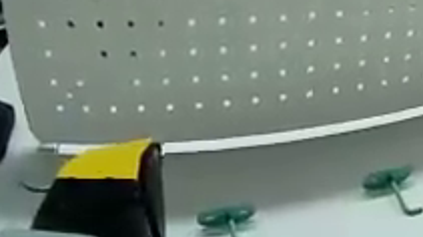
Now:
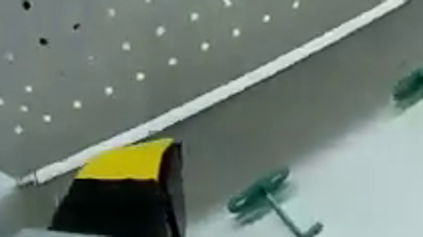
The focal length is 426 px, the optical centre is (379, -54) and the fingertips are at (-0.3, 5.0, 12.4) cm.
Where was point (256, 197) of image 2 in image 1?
[222, 220]
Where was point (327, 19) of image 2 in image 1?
[329, 113]
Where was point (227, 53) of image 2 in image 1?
[242, 114]
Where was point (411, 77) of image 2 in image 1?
[382, 175]
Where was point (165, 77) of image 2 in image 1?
[189, 115]
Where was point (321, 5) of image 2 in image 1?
[332, 99]
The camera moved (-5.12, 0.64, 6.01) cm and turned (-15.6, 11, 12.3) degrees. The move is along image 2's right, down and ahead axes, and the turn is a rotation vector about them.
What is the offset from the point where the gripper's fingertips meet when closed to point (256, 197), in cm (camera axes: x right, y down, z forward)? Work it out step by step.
Same point in image 1: (222, 220)
Lens distortion: too large to triangulate
Depth ~ 20.8 cm
Right of the camera ~ -7.1 cm
Down from the camera ~ 14.5 cm
Offset = (right, down, depth) - fingertips = (-7.1, 14.5, 20.8) - (-0.3, 5.0, 12.4) = (-6.8, 9.5, 8.4) cm
Would closing now pinch that exact spot? no
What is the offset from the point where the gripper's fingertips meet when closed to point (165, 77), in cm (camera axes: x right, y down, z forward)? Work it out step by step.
Same point in image 1: (189, 115)
Lens distortion: too large to triangulate
Depth ~ 25.9 cm
Right of the camera ~ -14.9 cm
Down from the camera ~ 9.1 cm
Offset = (right, down, depth) - fingertips = (-14.9, 9.1, 25.9) - (-0.3, 5.0, 12.4) = (-14.6, 4.1, 13.5) cm
Would closing now pinch that exact spot? no
